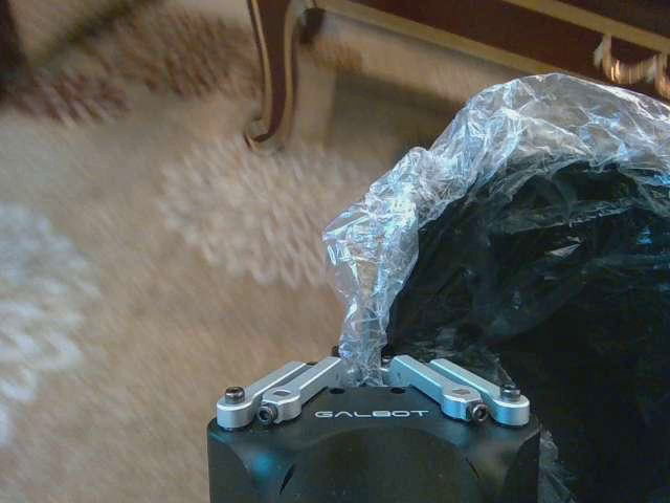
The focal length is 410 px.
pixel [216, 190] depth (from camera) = 30.6 inches
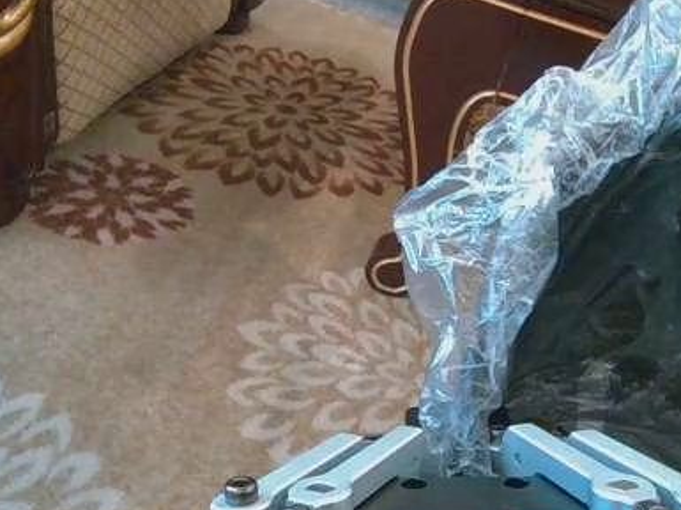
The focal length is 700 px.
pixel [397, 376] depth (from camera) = 32.9 inches
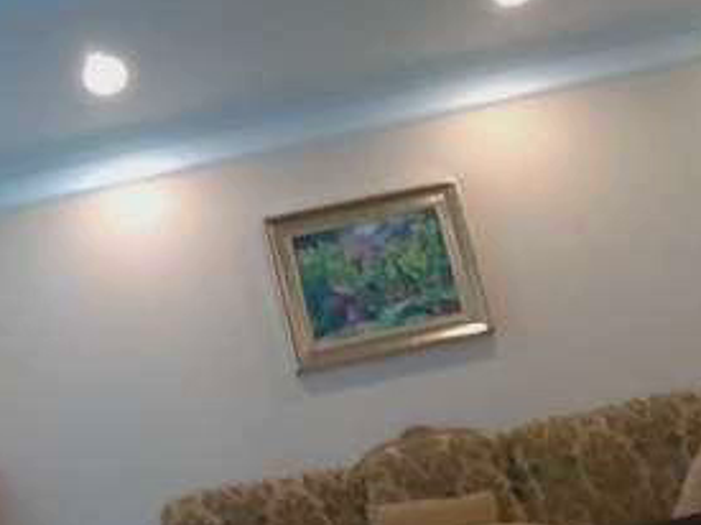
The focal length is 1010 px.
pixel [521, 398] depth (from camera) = 160.2 inches
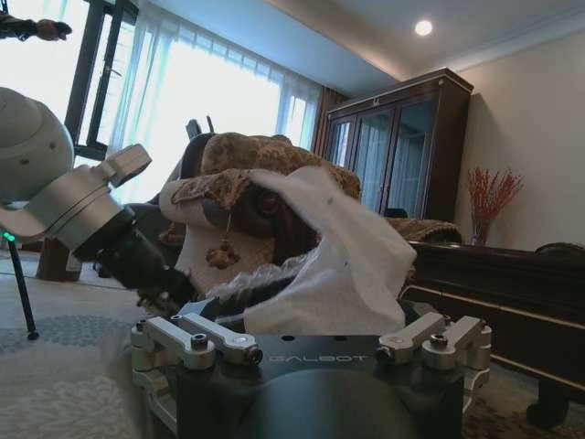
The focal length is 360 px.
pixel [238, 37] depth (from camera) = 141.7 inches
